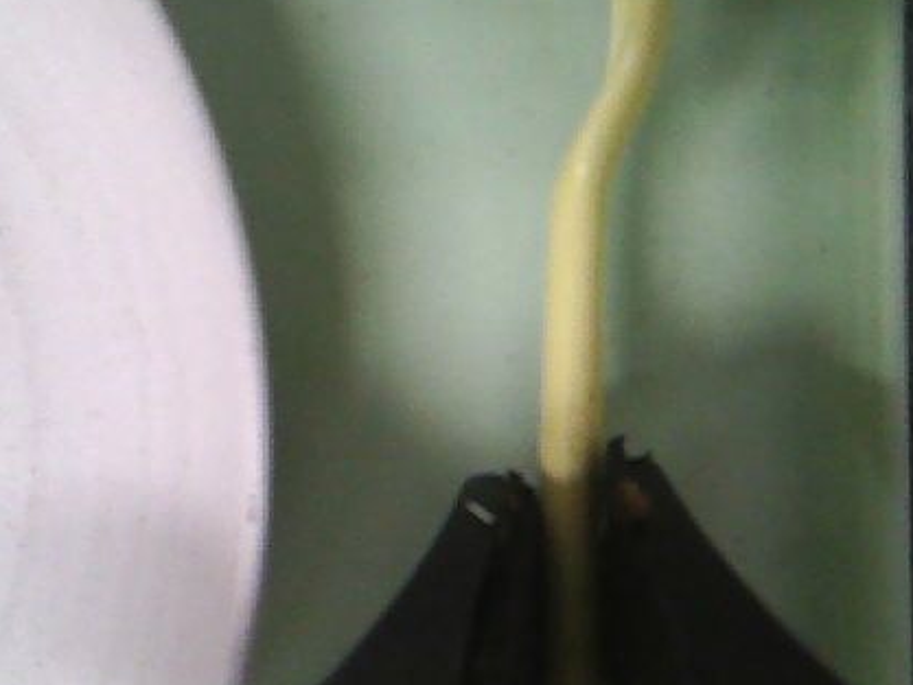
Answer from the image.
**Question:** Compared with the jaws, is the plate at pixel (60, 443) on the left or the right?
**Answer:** left

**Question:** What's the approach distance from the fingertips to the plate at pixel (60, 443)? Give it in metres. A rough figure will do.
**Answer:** 0.03 m

